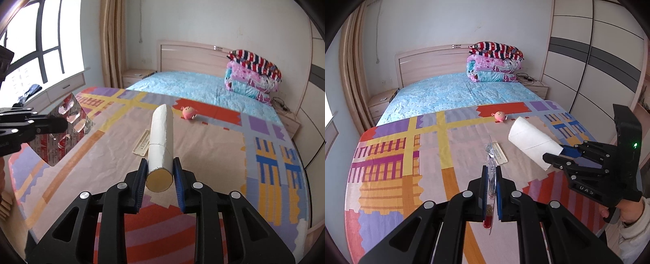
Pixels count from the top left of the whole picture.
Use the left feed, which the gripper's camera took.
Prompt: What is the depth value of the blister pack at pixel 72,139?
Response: 0.130 meters

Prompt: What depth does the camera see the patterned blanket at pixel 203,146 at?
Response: 0.217 meters

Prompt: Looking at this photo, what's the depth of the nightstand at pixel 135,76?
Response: 1.638 meters

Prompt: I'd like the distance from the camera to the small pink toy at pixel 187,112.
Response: 0.265 meters

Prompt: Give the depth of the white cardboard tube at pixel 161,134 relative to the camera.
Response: 0.124 meters

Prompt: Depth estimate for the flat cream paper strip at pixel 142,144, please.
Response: 0.224 meters

